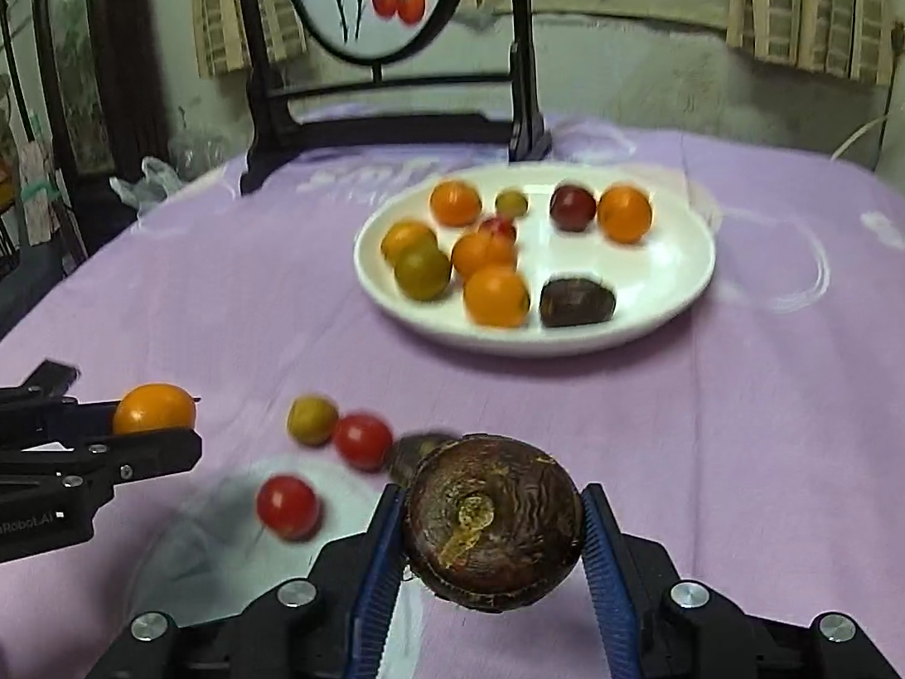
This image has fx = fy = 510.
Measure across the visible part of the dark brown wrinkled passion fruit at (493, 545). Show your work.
True size ≈ 4.0 cm
Edge pixels: (490, 612), (499, 435)
Size in pixels = √((499 − 490)² + (612 − 435)²) = 177 px
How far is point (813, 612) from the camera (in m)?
0.167
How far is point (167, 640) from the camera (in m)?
0.058
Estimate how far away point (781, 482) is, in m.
0.219
